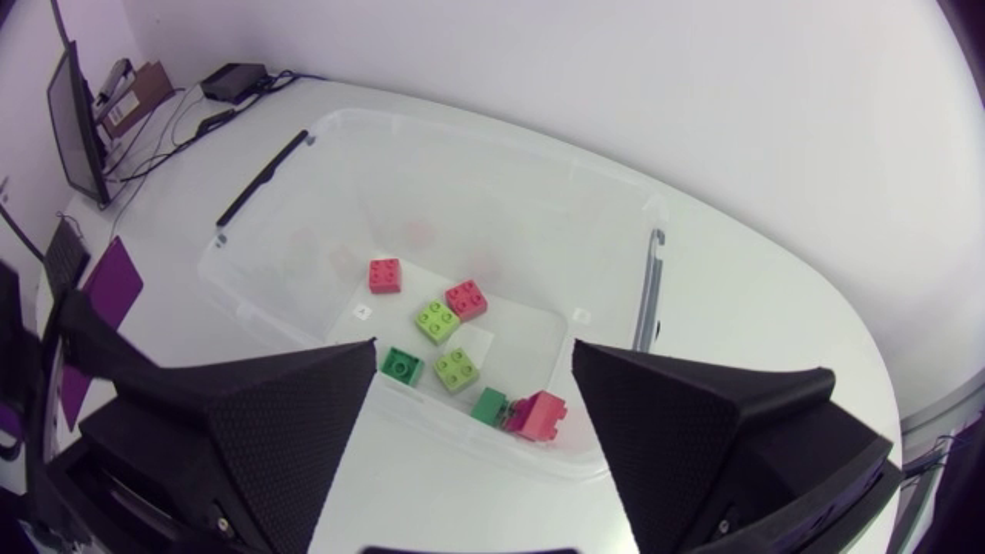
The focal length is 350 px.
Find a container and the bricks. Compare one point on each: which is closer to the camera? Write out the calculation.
Container: pixel (462, 139), depth ≈ 24.5 cm
Bricks: pixel (437, 319), depth ≈ 33.2 cm
Compare the depths: 24.5 < 33.2
Answer: container
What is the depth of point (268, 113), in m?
0.606
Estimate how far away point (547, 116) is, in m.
0.509
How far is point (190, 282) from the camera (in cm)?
37.6
